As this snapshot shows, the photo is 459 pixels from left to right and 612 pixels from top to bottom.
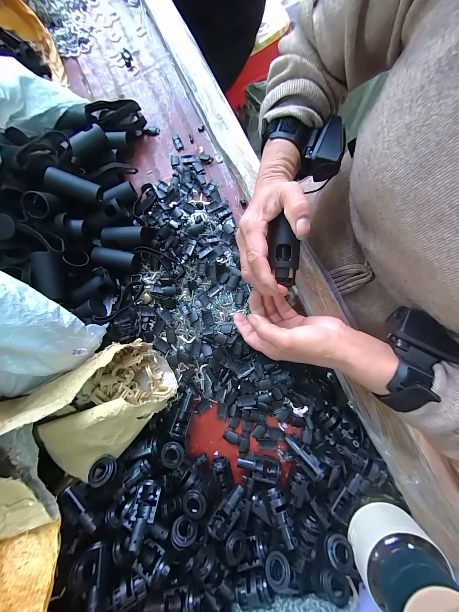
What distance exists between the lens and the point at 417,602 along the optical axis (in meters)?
0.18

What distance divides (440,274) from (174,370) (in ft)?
0.99

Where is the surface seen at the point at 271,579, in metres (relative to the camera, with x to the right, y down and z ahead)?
(0.042, 0.275, 0.232)

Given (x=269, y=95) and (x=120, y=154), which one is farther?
(x=120, y=154)

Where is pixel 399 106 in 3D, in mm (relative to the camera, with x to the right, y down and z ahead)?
(125, -147, 170)

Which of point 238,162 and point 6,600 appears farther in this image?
point 238,162

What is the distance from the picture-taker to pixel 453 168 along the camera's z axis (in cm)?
15.1

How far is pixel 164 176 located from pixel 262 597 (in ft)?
1.79

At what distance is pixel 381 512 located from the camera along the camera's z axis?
0.800 feet

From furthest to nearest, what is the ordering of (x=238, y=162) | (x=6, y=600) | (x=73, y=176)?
(x=238, y=162) → (x=73, y=176) → (x=6, y=600)

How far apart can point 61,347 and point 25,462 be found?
0.381 feet

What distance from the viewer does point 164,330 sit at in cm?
33.1

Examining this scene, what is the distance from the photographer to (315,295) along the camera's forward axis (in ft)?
1.03

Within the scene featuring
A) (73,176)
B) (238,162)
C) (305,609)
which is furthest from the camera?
(238,162)

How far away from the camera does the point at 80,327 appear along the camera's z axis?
0.26m

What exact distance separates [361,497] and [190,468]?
203 mm

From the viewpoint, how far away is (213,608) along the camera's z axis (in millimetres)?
237

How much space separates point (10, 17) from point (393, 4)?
26.01 inches

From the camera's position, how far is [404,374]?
0.686ft

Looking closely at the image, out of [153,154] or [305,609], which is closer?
[305,609]

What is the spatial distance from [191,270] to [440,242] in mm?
269

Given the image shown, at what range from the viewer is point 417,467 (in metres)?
0.27

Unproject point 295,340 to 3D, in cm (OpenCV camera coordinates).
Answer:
(6.3, 3.2, 21.8)
